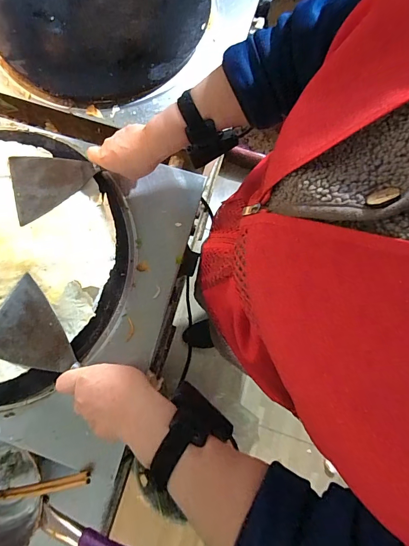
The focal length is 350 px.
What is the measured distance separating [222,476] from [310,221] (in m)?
0.238

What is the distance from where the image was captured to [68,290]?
45.8 cm

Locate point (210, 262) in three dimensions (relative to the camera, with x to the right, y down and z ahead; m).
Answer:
(0.004, -0.020, 0.491)

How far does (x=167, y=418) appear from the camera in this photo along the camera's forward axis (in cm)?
37.4

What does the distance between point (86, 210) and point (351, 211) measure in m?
0.381

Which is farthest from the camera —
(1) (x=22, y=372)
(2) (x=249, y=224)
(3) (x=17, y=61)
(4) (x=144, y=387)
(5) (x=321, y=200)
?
(3) (x=17, y=61)

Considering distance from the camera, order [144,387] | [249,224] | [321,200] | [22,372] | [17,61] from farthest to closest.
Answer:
[17,61] > [22,372] > [144,387] > [249,224] > [321,200]

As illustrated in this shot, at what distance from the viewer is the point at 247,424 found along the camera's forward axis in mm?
1072

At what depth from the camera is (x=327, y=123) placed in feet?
0.791

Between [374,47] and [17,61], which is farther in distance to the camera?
[17,61]

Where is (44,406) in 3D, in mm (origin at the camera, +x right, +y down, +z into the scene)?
(-222, 175, 488)

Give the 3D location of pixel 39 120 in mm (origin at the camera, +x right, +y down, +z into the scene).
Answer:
(-304, -280, 569)

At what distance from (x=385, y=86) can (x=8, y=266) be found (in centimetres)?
45.5

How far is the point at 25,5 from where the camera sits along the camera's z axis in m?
0.503

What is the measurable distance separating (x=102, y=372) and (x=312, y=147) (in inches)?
13.00

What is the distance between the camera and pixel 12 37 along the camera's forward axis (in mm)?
496

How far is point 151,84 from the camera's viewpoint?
0.527 metres

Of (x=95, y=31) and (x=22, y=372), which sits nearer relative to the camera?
(x=22, y=372)

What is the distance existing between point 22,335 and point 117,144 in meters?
0.283

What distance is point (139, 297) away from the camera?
519 millimetres

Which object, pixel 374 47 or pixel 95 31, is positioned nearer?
pixel 374 47

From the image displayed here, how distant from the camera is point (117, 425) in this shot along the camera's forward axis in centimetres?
39.0

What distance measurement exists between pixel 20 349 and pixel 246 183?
0.369 meters
